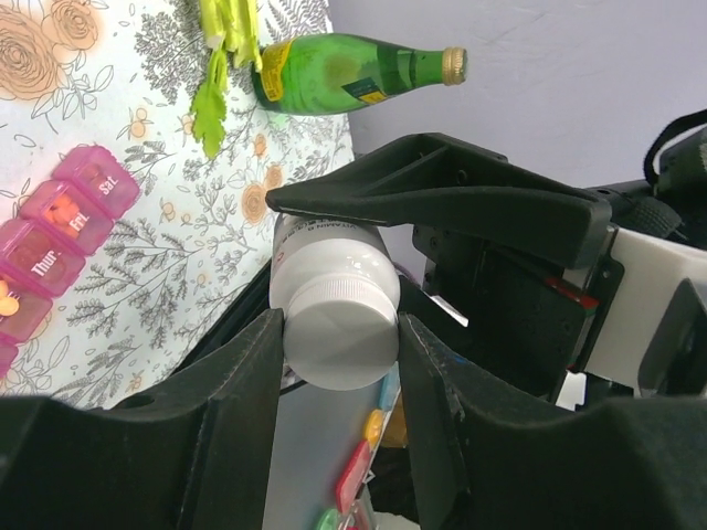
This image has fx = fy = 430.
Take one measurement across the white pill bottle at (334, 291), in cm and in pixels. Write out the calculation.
Real size ≈ 6.3 cm
Edges: (332, 389), (336, 221)
Size in the image = √((336 − 332)² + (389 − 221)²) = 168 px
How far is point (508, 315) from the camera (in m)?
0.18
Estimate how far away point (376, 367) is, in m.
0.15
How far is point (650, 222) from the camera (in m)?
0.18
